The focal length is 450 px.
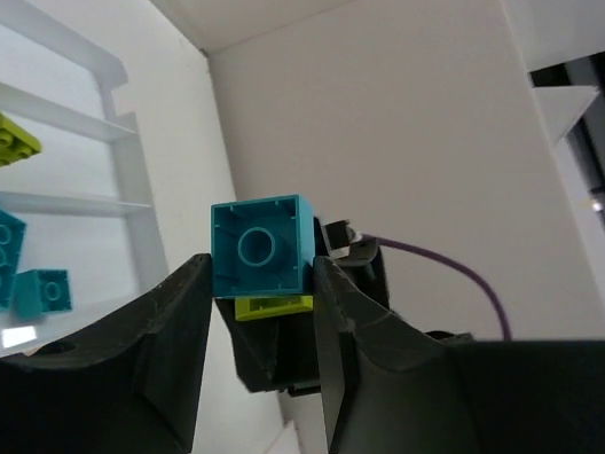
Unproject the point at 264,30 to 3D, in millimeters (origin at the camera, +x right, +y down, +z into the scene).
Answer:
(-75, -381, 856)

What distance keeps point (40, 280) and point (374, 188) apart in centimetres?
58.8

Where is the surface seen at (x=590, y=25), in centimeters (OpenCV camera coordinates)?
(69.3, -48.4, 108.0)

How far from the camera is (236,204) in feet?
0.50

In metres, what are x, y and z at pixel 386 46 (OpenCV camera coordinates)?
(0.153, -0.329, 0.811)

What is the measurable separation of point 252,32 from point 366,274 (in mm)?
703

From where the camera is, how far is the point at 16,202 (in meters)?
0.30

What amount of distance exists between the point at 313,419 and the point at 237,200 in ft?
1.38

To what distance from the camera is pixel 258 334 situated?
257mm

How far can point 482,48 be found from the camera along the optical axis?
77.3 centimetres

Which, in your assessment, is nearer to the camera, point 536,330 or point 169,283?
point 169,283

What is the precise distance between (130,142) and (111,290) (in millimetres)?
155

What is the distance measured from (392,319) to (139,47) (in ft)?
1.98

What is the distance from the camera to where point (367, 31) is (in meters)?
0.82

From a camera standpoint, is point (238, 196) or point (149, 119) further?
point (238, 196)

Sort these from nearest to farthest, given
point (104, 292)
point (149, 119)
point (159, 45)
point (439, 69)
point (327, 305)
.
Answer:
1. point (327, 305)
2. point (104, 292)
3. point (149, 119)
4. point (159, 45)
5. point (439, 69)

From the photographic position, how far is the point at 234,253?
155 millimetres

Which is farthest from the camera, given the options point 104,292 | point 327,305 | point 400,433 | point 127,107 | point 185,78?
point 185,78

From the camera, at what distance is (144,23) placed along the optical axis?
0.62 m

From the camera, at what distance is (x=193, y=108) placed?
71.3 centimetres

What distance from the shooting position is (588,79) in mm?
3495

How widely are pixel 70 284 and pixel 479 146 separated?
0.66m

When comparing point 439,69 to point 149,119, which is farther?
point 439,69
